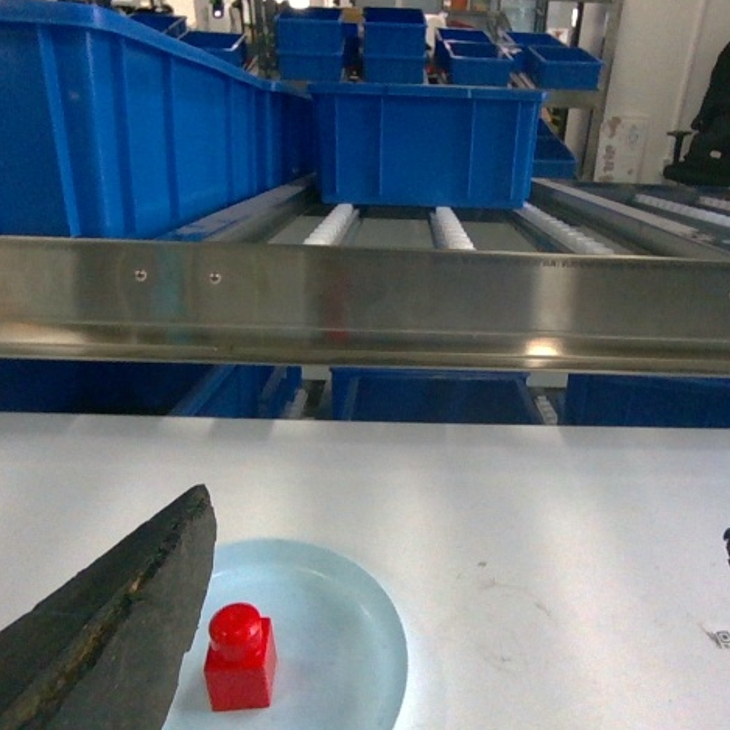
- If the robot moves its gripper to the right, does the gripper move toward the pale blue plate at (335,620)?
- No.
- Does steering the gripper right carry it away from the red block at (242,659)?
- Yes.
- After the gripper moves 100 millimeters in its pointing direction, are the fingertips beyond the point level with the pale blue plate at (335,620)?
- No.
